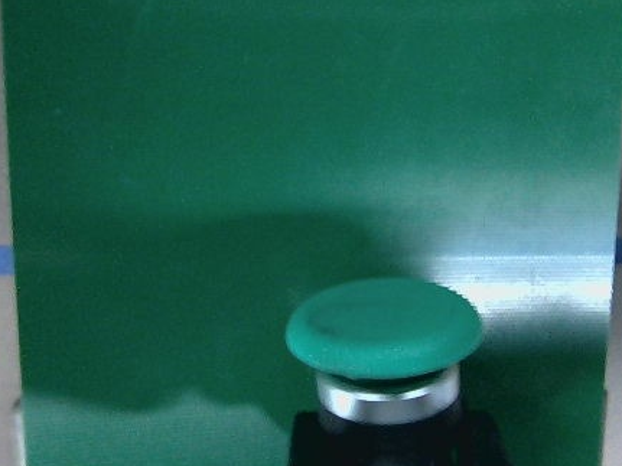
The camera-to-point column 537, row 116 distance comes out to 6.4 in.
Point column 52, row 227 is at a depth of 6.1 in.
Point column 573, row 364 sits 6.9 in from the camera.
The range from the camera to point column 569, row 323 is 6.8 in.
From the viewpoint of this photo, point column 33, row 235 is 6.1 in away.
